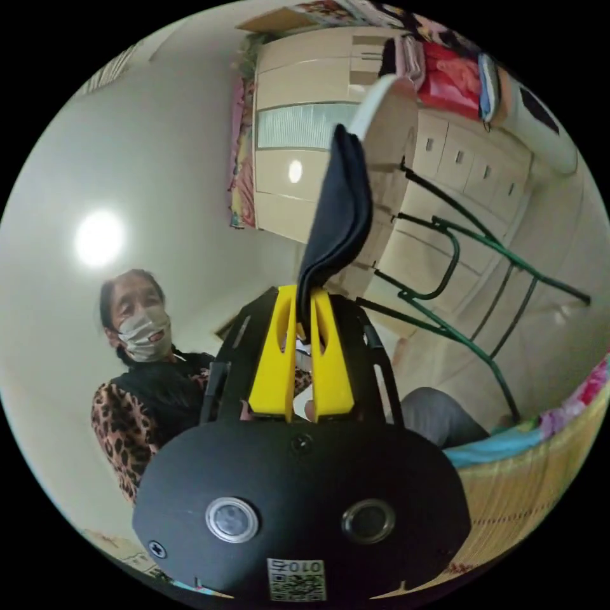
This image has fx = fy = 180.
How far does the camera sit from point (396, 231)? 1.39 m
